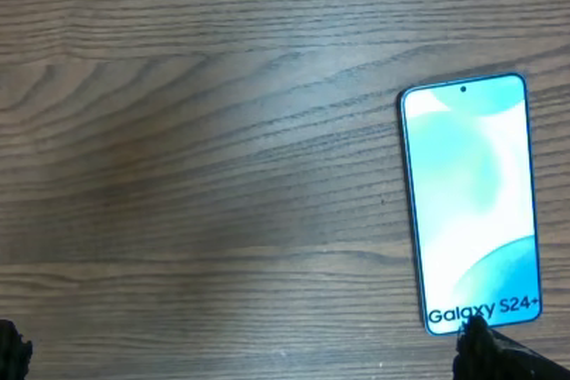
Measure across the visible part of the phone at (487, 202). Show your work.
Real size ≈ 7.7 cm
Opposite edges: (410, 210), (533, 198)
Size in the image = √((533 − 410)² + (210 − 198)²) = 124 px
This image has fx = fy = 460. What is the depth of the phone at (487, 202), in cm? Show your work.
Depth = focal length × real size / size in the image = 460 × 7.7 / 124 = 28.6 cm
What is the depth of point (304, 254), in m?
0.29
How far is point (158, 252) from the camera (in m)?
0.29
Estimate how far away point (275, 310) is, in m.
0.30
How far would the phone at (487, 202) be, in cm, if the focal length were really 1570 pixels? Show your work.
Depth = focal length × real size / size in the image = 1570 × 7.7 / 124 = 97.5 cm
